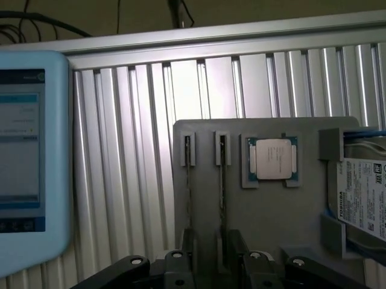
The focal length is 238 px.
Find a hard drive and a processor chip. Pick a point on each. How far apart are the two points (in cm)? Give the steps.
Hard drive: pixel (363, 202), depth ≈ 20.1 cm
Processor chip: pixel (270, 159), depth ≈ 24.9 cm
Difference in the image plane ≈ 7.3 cm
Depth difference = 24.9 - 20.1 = 4.8 cm
Total distance = √(difference in the image plane² + depth difference²) = √(7.3² + 4.8²) = 8.7 cm
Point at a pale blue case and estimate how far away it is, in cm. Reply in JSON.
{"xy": [58, 156], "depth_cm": 23.7}
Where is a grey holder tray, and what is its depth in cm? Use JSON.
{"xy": [283, 217], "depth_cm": 26.1}
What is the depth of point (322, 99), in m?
0.271
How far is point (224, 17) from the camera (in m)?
1.103
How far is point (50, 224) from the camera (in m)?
0.233
